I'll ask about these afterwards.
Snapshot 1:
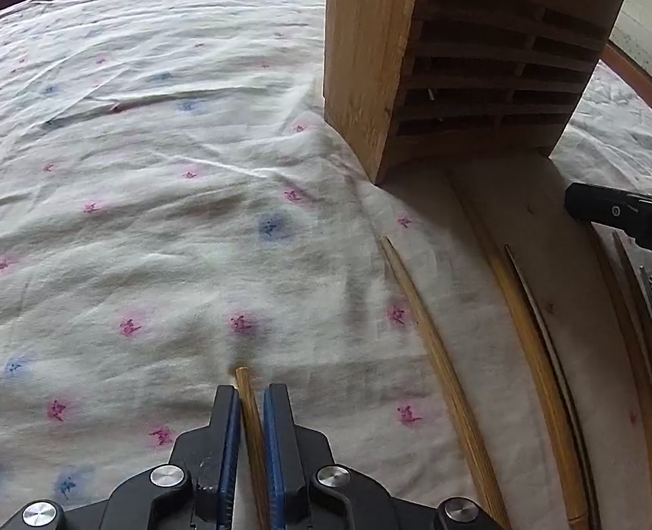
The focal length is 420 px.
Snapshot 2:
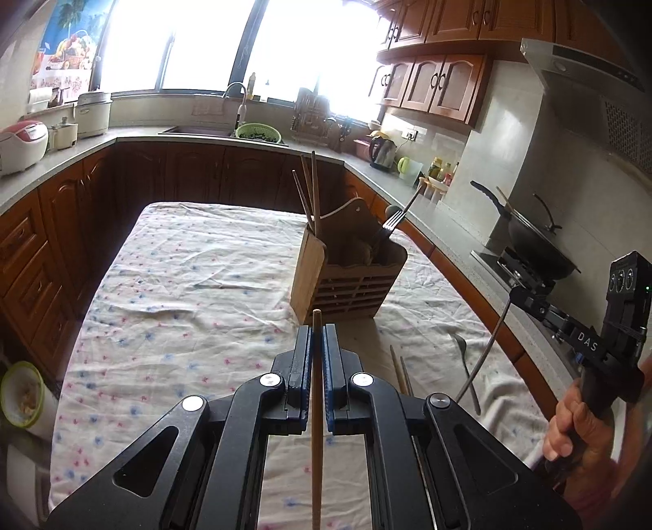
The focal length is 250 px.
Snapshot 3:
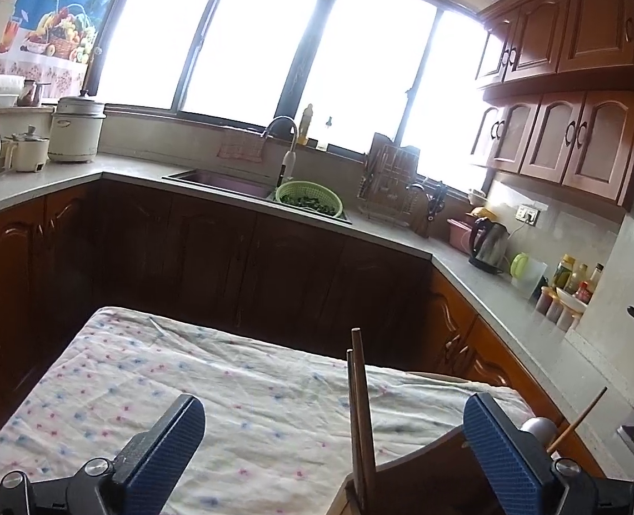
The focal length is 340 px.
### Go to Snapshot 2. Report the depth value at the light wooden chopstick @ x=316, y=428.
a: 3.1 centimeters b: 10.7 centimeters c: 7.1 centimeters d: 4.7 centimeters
b

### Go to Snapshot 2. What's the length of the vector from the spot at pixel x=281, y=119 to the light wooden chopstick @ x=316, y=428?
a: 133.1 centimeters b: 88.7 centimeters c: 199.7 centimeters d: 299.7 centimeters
c

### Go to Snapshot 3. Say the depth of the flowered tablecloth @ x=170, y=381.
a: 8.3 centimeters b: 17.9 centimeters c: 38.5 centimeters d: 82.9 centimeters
c

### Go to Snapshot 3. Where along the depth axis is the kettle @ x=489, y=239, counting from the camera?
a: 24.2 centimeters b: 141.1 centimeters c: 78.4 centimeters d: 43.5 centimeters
b

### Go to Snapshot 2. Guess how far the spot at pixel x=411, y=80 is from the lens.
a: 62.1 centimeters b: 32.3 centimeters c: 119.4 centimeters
c

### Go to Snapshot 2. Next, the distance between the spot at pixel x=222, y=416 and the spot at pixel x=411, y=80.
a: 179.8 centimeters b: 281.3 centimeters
a

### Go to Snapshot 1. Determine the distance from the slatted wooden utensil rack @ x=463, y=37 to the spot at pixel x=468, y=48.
0.6 centimeters.

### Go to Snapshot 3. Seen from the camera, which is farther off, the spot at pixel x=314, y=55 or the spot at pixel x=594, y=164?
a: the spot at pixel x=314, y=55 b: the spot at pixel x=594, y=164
a

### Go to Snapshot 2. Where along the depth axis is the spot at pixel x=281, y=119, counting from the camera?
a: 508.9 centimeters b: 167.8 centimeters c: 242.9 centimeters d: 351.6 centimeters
b

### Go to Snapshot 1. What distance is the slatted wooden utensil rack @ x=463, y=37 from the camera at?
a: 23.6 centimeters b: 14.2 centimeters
b

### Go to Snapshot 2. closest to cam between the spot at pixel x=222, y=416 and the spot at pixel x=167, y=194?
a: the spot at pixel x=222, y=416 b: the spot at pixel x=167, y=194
a

